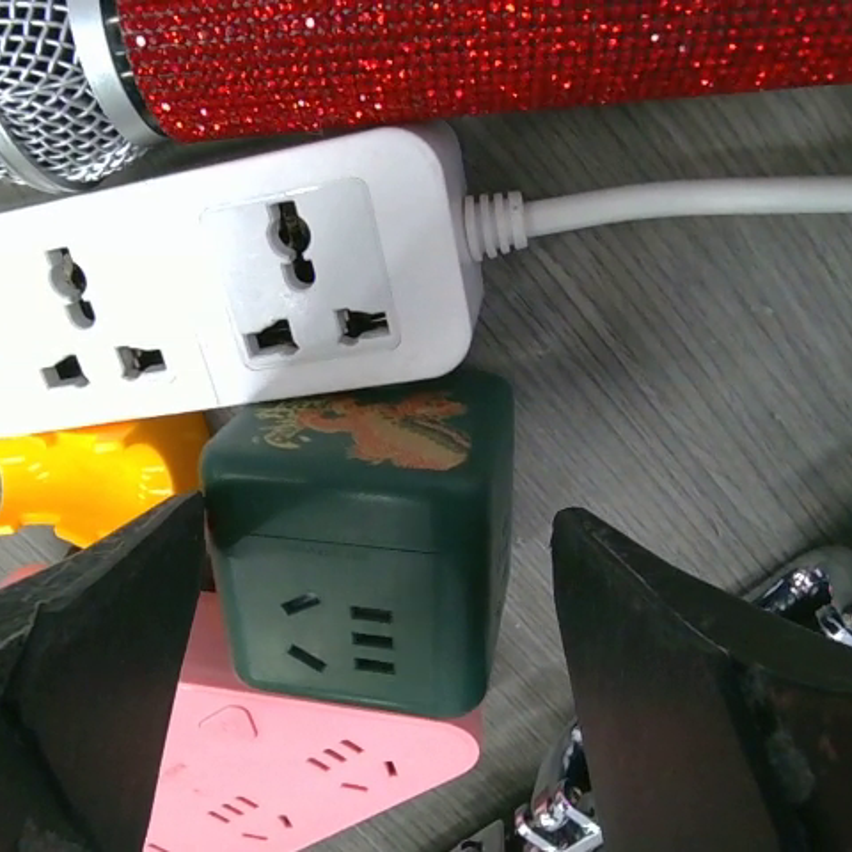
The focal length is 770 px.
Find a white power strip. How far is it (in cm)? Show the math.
Position in the image: (252, 279)
Opposite edges: (104, 190), (141, 418)
Apparent size = √((141 − 104)² + (418 − 190)²) = 231 px
Real size ≈ 4.9 cm
Depth = focal length × real size / apparent size = 770 × 4.9 / 231 = 16.3 cm
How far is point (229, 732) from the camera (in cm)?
20.0
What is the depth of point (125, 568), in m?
0.11
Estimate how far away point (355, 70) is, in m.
0.12
